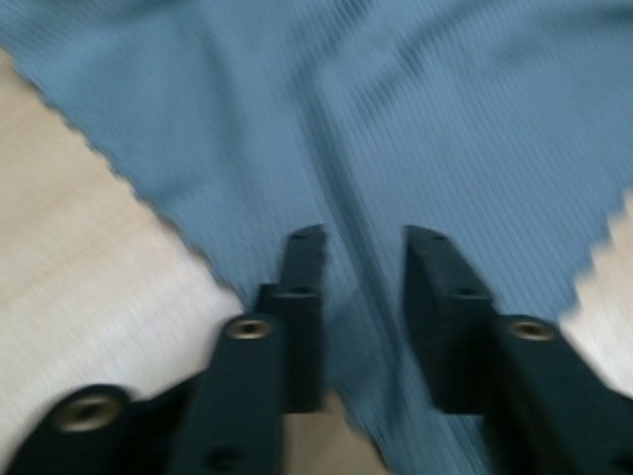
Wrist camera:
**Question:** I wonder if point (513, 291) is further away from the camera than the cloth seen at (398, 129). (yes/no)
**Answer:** no

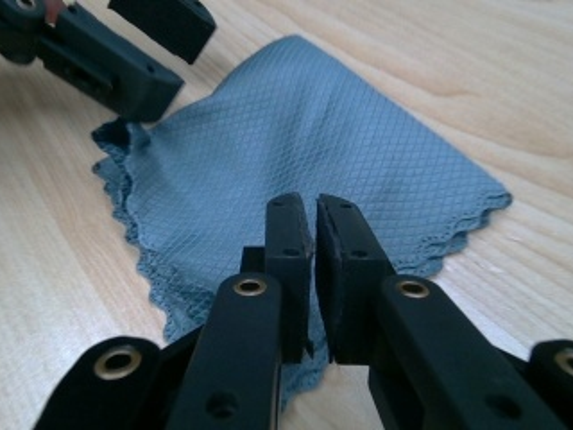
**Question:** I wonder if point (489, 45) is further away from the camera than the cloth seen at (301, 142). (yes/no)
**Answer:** yes

